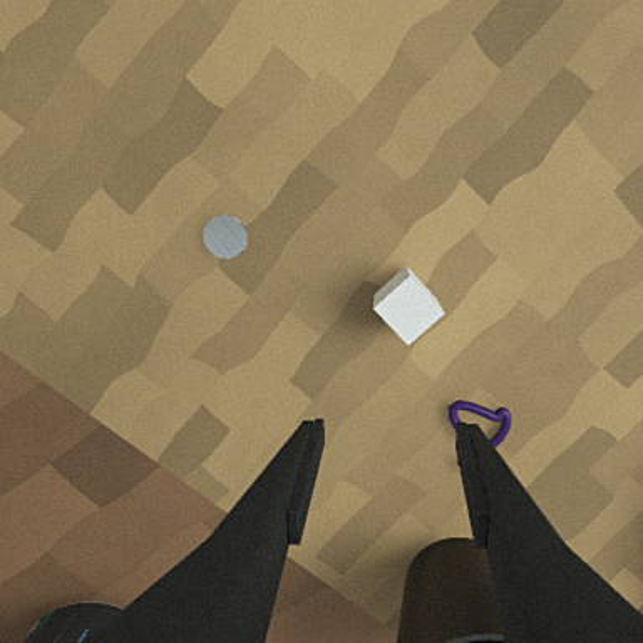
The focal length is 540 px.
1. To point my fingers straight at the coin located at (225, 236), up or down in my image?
up
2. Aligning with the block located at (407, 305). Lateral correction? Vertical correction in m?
0.006 to the right, 0.007 up
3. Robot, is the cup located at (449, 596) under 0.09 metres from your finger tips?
no
